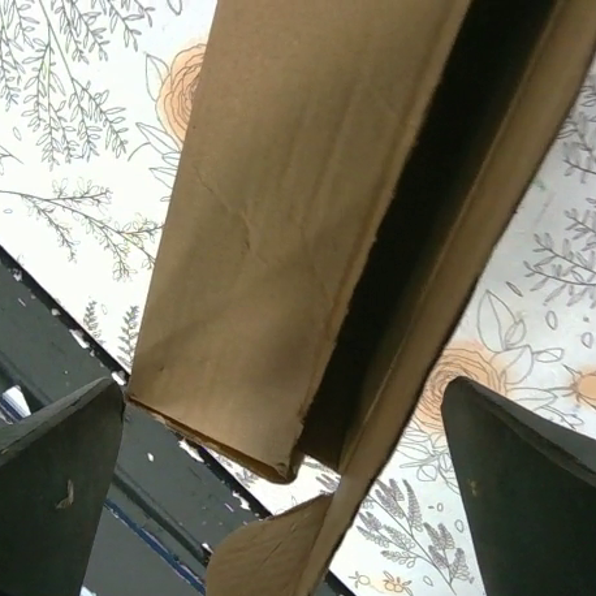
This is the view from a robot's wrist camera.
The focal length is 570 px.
Are my fingertips within 20 centimeters of the box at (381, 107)?
yes
